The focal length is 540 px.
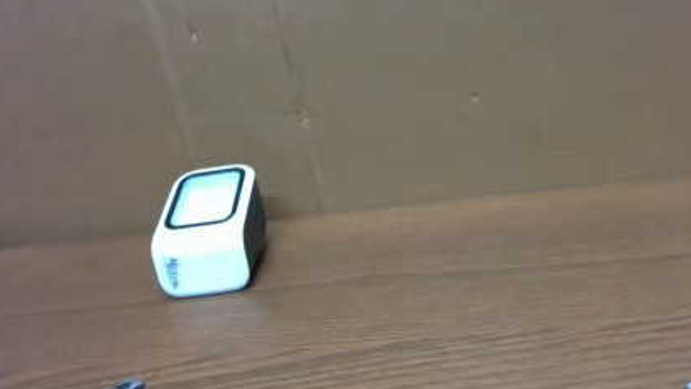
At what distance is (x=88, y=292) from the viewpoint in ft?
1.955

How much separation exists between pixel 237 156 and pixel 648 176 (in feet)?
1.579

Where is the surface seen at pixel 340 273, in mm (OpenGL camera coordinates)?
(-4, -77, -520)

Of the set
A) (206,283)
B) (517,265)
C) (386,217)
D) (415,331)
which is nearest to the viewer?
(415,331)

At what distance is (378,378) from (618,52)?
41.7 centimetres

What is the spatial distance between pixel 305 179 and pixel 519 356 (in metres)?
0.366

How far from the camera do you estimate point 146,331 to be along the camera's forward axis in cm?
49.7

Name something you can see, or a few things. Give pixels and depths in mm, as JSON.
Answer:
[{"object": "scanner", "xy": [211, 229], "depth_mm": 523}, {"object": "brown cardboard wall", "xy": [550, 33], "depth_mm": 543}]

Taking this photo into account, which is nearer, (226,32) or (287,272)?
(287,272)

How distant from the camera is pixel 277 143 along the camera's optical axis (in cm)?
64.8

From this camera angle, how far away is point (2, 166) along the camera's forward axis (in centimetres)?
73.2

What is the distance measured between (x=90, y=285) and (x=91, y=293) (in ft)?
0.068

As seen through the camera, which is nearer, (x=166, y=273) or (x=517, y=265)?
(x=517, y=265)

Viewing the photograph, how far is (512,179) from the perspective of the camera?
609mm

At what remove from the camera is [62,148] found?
2.314 ft

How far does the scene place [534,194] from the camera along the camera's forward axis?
1.967 ft

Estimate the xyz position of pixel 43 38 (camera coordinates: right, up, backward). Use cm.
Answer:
(-33.6, 17.5, -65.3)

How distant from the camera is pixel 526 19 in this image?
1.783ft
